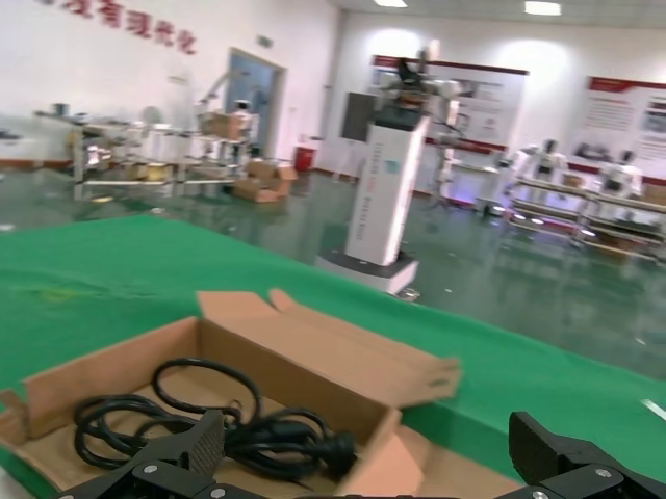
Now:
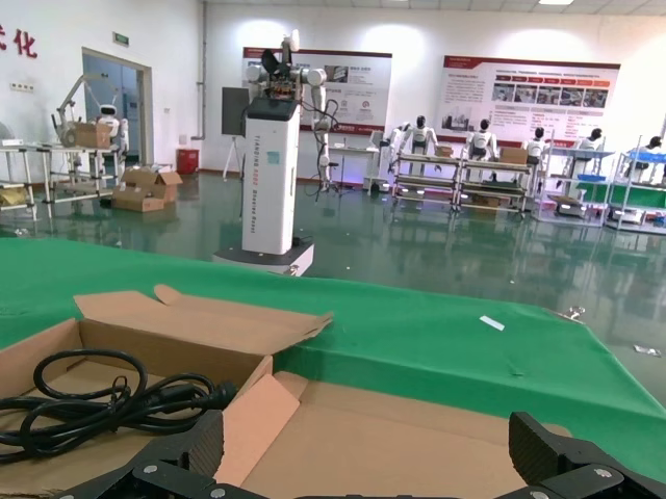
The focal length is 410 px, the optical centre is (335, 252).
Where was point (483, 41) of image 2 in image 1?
[640, 62]
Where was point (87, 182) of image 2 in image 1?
[215, 168]
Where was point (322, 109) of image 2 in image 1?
[449, 123]
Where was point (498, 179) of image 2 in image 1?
[636, 220]
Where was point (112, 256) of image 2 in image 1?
[231, 248]
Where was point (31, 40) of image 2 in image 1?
[190, 39]
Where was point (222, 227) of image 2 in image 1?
[326, 227]
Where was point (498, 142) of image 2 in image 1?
[644, 179]
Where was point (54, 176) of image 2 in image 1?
[189, 159]
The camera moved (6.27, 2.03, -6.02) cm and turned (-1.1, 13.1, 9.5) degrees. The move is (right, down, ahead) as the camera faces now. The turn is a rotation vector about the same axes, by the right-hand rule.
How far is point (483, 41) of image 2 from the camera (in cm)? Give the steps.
Match in image 1: (640, 62)
Lens distortion: small
With the camera's turn undone = (640, 62) rotated by (1.1, -13.1, -9.5) degrees = (486, 40)
Parallax in x = 486 − 483 = 3 px, too small to triangulate
Depth ≈ 594.5 cm
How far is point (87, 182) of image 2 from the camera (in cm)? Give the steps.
Match in image 1: (215, 168)
Lens distortion: small
With the camera's turn undone = (215, 168) rotated by (1.1, -13.1, -9.5) degrees = (89, 182)
Parallax in x = 89 − 87 = 2 px, too small to triangulate
Depth ≈ 494.4 cm
